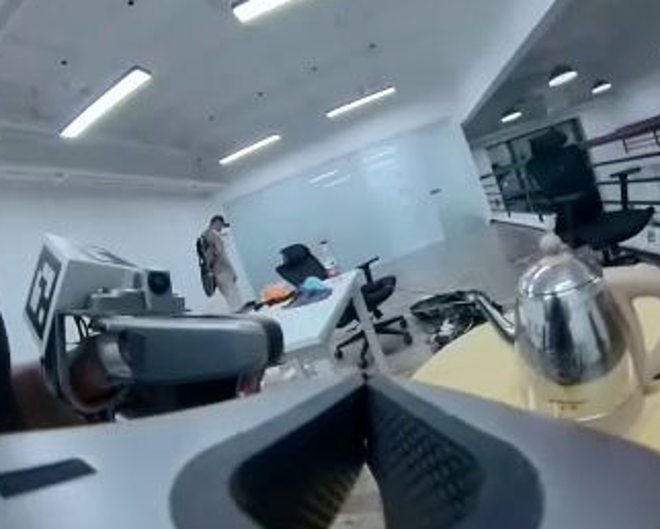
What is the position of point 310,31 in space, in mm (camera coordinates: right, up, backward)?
(-340, 3059, -3428)

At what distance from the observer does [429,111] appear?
199.59 inches

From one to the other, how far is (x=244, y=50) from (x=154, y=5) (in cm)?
143.7

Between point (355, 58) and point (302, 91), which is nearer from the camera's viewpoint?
point (355, 58)

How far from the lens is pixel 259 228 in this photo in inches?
240.50

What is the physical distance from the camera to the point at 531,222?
12.781 ft

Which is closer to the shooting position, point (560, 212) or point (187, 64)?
point (560, 212)

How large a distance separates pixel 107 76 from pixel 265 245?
3.925 m

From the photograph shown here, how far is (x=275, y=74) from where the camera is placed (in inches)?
170.18

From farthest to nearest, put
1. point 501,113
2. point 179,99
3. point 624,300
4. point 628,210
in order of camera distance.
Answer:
point 501,113 → point 179,99 → point 628,210 → point 624,300

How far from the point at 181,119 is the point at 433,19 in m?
4.424

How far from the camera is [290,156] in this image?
577.0 centimetres

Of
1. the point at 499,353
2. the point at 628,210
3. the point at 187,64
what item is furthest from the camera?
the point at 187,64

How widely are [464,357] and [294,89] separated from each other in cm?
576.5

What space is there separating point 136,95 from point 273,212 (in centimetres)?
316.9

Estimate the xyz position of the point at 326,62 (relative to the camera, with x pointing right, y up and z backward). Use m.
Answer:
(-0.122, 3.244, -4.363)

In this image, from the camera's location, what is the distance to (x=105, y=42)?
2379 millimetres

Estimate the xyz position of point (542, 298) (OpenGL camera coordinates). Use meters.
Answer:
(0.220, -0.041, -0.280)

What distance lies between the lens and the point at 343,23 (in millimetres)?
3415

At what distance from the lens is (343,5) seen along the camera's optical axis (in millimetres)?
3029

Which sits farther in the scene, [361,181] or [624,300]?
[361,181]

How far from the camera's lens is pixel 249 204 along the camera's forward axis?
6092 millimetres

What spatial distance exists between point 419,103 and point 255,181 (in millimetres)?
3544
